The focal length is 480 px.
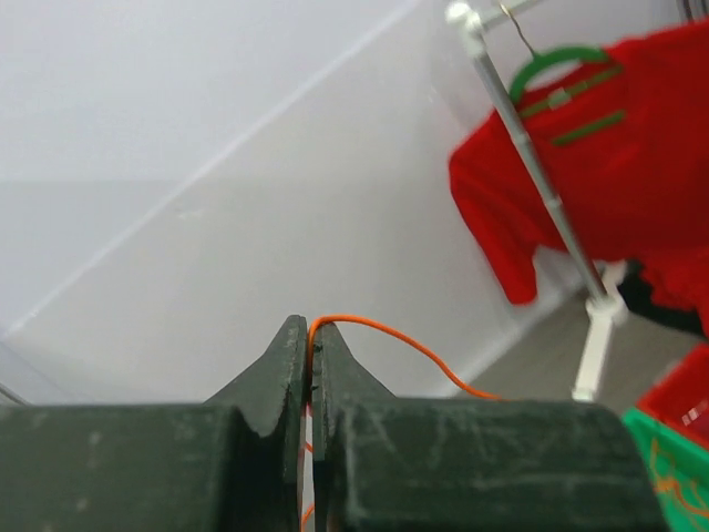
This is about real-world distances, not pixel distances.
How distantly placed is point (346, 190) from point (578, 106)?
0.323 metres

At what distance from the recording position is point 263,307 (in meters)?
0.735

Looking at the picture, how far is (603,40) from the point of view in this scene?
0.804 metres

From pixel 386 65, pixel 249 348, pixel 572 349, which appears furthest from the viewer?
pixel 572 349

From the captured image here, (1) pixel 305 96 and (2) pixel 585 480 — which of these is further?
(1) pixel 305 96

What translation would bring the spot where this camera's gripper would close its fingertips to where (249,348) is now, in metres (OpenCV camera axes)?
(-0.152, 0.112, 0.597)

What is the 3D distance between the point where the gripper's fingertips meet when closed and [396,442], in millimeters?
117

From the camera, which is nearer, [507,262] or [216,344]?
[216,344]

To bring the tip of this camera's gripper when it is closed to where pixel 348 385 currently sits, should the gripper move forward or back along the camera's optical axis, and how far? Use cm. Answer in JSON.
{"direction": "back", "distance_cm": 5.9}

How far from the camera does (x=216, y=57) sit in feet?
2.000

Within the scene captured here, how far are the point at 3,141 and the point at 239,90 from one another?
29.9cm

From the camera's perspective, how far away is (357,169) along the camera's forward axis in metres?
0.723

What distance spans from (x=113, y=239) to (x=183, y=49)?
26.7 centimetres

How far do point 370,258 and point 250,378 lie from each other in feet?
2.246

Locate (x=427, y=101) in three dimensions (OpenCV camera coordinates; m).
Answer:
(0.107, -0.247, 0.730)

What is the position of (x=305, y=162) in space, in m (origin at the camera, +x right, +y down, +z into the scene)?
(-0.073, -0.150, 0.692)

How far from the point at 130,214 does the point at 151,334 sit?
18.1 cm

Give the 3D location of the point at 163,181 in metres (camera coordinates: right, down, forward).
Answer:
(-0.260, -0.115, 0.631)

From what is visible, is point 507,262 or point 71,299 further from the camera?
point 507,262

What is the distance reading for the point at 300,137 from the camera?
2.228 ft

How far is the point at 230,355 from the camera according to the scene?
0.739 m

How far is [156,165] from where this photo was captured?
24.48 inches

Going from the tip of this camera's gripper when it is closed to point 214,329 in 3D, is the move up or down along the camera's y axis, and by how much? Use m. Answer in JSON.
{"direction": "down", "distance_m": 0.079}

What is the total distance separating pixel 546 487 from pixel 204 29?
0.677 m

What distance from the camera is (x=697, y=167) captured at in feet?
2.043

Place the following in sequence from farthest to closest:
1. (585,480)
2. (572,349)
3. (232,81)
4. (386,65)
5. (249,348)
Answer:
(572,349) → (249,348) → (386,65) → (232,81) → (585,480)

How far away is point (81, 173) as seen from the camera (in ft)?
1.943
